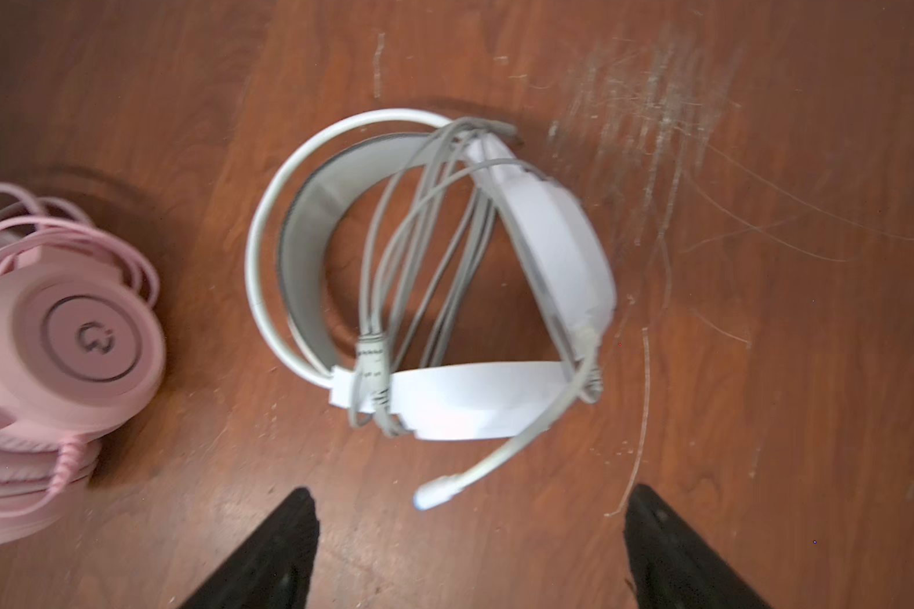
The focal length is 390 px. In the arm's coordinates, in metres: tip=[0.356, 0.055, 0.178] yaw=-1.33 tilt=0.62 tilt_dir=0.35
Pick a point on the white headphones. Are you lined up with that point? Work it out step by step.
White headphones: at (447, 397)
Spot straight below the gripper: (478, 431)
Gap right in the image ≈ -0.015 m
Gap up in the image ≈ 0.015 m
Image right, in the arm's axes = (cos(yaw), sin(yaw)) = (cos(-1.33), sin(-1.33)) = (0.238, -0.971)
Image up, in the arm's axes = (-sin(yaw), cos(yaw)) = (0.971, 0.238)
Move = gap right * image right + gap up * image up = -0.015 * (0.238, -0.971) + 0.015 * (0.971, 0.238) = (0.011, 0.018) m
Target = tip + move = (0.356, 0.055) + (0.011, 0.018) = (0.367, 0.073) m
Length of the move = sqrt(0.011^2 + 0.018^2) = 0.021 m
Lined up (within 0.02 m)? 0.021 >= 0.02, so no
